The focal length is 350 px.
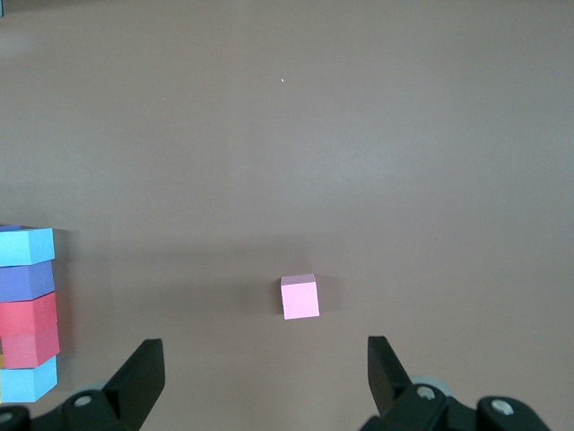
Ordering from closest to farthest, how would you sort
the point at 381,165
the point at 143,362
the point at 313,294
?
the point at 143,362
the point at 313,294
the point at 381,165

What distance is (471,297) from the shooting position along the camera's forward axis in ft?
2.123

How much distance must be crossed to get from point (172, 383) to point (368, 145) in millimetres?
587

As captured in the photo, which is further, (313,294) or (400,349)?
(400,349)

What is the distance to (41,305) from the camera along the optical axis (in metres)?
0.618

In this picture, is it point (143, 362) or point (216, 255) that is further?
point (216, 255)

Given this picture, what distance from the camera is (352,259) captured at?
0.646m

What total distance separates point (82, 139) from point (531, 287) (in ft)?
2.889

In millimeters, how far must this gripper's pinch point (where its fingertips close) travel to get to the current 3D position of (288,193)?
487

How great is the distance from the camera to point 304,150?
633 mm

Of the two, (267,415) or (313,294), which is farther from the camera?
(267,415)

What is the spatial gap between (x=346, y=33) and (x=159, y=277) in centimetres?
56.4

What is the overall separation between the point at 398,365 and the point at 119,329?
672 millimetres

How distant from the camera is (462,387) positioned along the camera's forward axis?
2.163ft

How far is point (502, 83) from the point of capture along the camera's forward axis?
61.8 centimetres

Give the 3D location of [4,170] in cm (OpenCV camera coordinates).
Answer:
(-53.6, -8.8, 64.6)

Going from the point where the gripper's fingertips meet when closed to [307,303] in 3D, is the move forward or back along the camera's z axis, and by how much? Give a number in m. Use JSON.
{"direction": "forward", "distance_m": 0.432}

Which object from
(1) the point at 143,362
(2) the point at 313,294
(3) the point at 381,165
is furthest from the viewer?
(3) the point at 381,165

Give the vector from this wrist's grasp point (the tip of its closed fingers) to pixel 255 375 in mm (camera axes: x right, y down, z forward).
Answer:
(-55, 246, 502)

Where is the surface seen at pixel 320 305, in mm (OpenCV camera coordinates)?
(59, 167, 654)

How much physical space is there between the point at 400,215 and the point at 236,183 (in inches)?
12.11

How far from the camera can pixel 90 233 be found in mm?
651

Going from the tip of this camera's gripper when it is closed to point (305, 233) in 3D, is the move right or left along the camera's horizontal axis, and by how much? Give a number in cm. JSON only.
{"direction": "right", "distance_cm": 4.1}

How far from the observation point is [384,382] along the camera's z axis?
125 millimetres

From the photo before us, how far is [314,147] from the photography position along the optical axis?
0.633 m

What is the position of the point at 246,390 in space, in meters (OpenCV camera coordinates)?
(-0.083, 0.335, 0.668)

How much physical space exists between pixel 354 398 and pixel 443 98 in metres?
0.585
